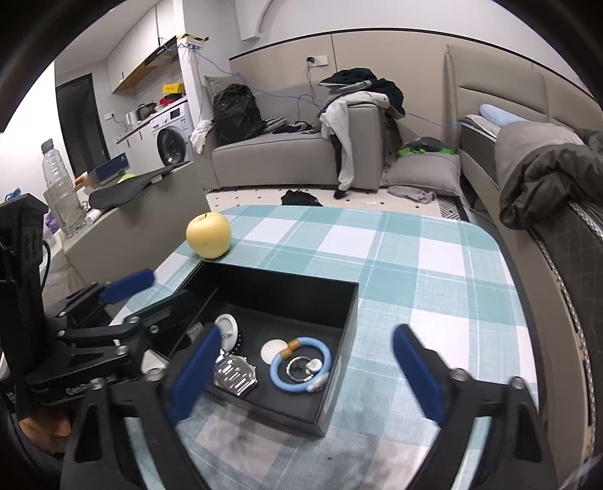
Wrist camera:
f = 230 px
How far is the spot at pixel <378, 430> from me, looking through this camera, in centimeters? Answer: I'd estimate 15.1 cm.
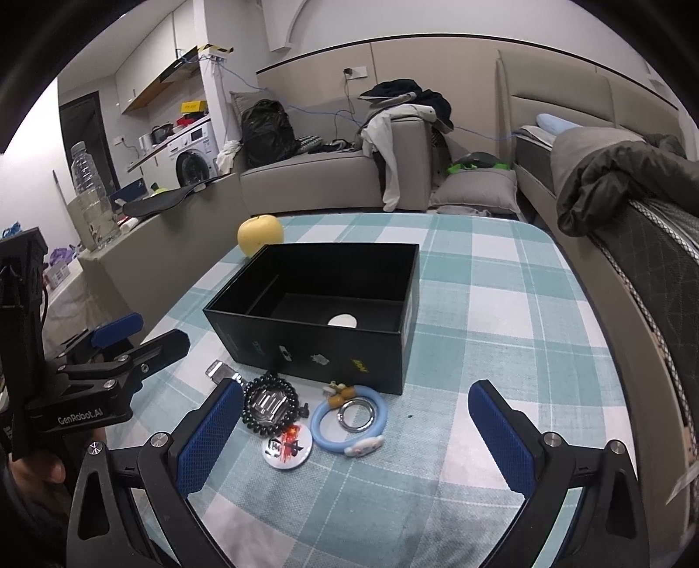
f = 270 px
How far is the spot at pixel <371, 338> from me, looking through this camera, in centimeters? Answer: I'd estimate 17.1 cm.
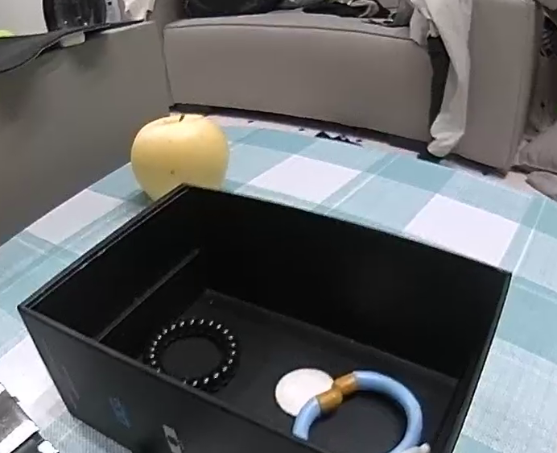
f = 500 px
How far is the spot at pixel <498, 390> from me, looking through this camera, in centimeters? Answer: I'd estimate 23.0 cm.
